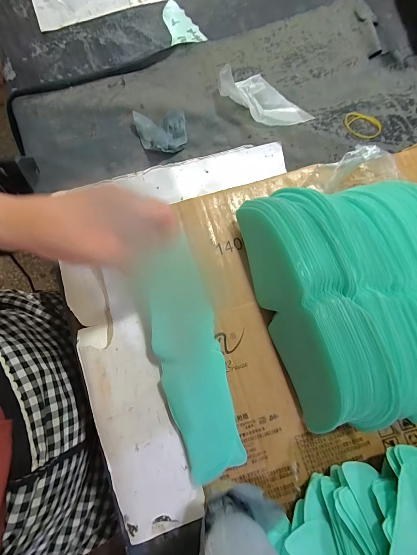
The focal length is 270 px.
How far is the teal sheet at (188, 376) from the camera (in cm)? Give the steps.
Edges: (156, 250), (224, 472)
True size ≈ 24.8 cm
Apparent size = sqrt((224 - 156)^2 + (472 - 250)^2) = 232 px
Distance from the camera = focal length * true size / apparent size = 270 * 24.8 / 232 = 28.9 cm
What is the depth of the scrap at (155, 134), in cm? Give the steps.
Edges: (136, 132), (187, 132)
True size ≈ 6.4 cm
Apparent size = 187 - 136 = 51 px
Distance from the camera = focal length * true size / apparent size = 270 * 6.4 / 51 = 33.9 cm
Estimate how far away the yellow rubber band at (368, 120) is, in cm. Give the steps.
Edges: (343, 120), (381, 132)
True size ≈ 5.2 cm
Apparent size = sqrt((381 - 343)^2 + (132 - 120)^2) = 40 px
Distance from the camera = focal length * true size / apparent size = 270 * 5.2 / 40 = 35.1 cm
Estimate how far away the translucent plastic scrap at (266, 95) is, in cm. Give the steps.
Edges: (225, 64), (303, 123)
True size ≈ 12.6 cm
Apparent size = sqrt((303 - 225)^2 + (123 - 64)^2) = 98 px
Distance from the camera = focal length * true size / apparent size = 270 * 12.6 / 98 = 34.7 cm
